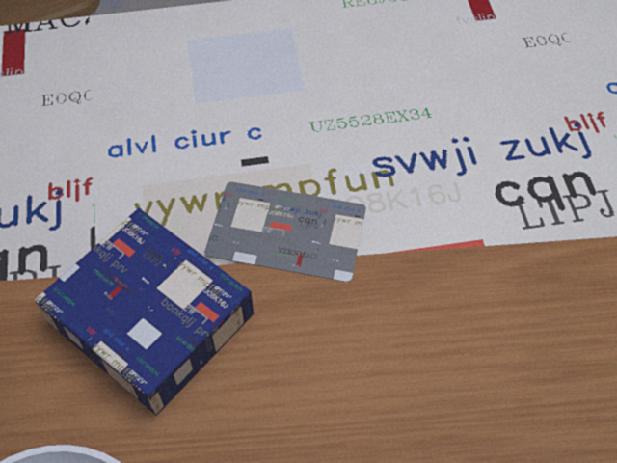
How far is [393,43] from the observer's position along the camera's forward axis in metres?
0.56

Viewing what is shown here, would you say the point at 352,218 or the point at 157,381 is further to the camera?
the point at 352,218

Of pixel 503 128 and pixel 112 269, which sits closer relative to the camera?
pixel 112 269

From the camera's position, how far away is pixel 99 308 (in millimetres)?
420

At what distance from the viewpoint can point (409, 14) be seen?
58.0cm

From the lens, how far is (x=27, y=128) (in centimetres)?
52.3

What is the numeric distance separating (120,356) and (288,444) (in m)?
0.10

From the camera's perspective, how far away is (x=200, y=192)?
1.628ft

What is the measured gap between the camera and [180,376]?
414 mm

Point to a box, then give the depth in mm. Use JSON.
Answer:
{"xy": [147, 309], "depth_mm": 420}

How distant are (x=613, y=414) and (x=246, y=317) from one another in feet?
0.65

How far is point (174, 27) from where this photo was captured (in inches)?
22.58

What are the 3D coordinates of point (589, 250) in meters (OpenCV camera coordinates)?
(0.162, 0.011, 0.472)

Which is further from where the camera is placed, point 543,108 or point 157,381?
point 543,108

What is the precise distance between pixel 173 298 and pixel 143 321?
0.063 feet

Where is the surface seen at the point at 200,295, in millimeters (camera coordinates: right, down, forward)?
(-56, 33, 424)

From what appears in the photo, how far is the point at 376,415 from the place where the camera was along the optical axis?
16.47 inches

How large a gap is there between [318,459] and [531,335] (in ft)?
0.44
